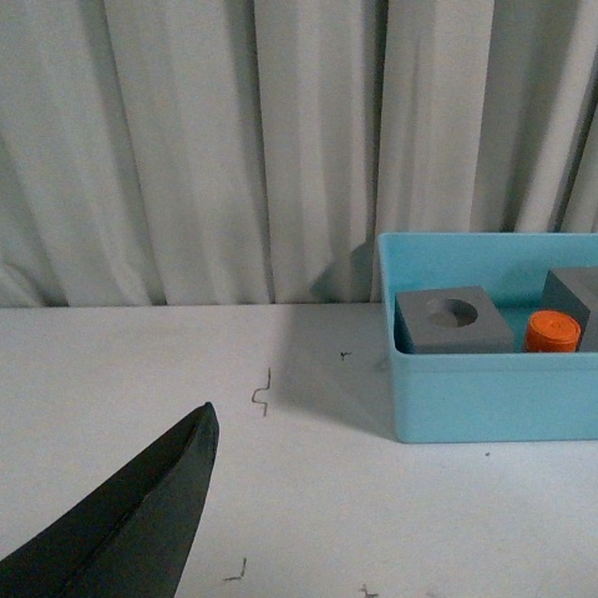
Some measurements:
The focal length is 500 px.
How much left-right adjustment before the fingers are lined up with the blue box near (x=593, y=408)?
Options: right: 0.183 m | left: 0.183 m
right: 0.183 m
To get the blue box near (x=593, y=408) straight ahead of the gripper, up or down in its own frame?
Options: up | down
down
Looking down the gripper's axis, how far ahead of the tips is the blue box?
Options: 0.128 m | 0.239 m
0.239 m
